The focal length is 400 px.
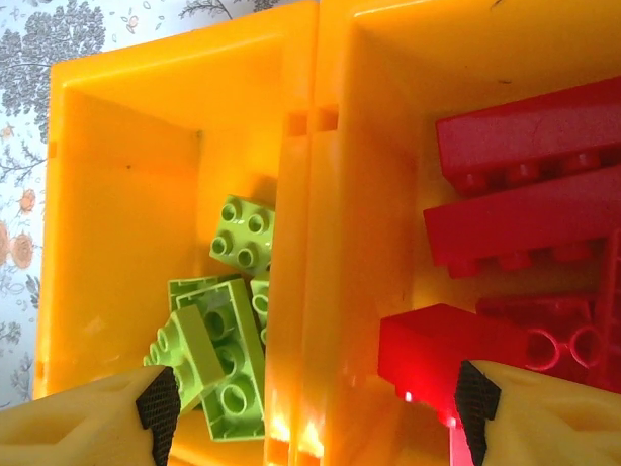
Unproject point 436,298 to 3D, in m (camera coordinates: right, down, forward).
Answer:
(0.051, 0.027, 0.160)

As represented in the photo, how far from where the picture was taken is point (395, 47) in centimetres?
10.7

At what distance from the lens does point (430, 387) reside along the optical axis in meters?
0.109

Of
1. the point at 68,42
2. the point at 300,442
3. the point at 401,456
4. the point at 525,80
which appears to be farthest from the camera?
the point at 68,42

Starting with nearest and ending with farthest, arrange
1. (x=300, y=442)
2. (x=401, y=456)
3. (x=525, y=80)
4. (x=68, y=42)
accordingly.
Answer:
(x=300, y=442) → (x=525, y=80) → (x=401, y=456) → (x=68, y=42)

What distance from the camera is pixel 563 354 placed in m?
0.120

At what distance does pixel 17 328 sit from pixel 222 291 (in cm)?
24.7

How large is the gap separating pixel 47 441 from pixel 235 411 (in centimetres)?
10.1

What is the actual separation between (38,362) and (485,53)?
19.4cm

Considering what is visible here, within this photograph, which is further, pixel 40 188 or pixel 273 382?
pixel 40 188

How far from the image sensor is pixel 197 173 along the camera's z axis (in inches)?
8.64

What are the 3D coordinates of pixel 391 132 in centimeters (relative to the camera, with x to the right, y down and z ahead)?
(2.6, -3.2, 12.8)

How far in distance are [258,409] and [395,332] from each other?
0.080 metres

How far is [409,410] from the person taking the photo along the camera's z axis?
0.160 m

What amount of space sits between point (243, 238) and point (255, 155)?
0.048 m

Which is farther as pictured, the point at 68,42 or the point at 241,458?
the point at 68,42

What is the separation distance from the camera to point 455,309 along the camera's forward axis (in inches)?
5.17

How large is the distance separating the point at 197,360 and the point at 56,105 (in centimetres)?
11.5

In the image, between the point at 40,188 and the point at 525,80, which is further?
the point at 40,188

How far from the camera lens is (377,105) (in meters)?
0.114

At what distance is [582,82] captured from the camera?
124 millimetres

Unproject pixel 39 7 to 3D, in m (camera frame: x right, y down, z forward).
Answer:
(-0.212, -0.177, 0.307)

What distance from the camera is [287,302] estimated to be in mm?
105
